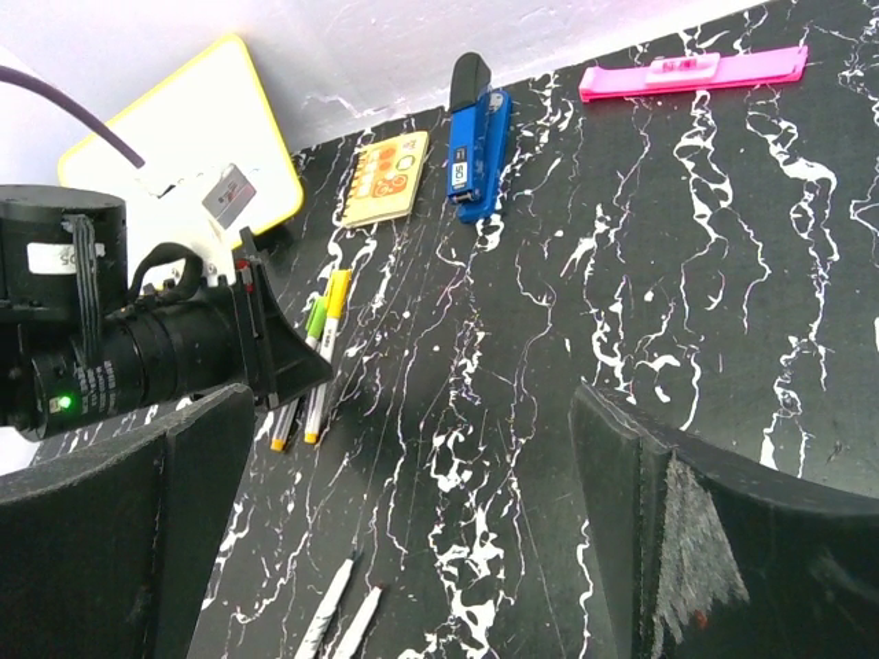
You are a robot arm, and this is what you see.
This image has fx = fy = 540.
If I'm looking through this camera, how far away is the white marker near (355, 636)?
324 mm
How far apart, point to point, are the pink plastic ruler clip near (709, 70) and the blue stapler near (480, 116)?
176 mm
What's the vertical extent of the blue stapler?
57 mm
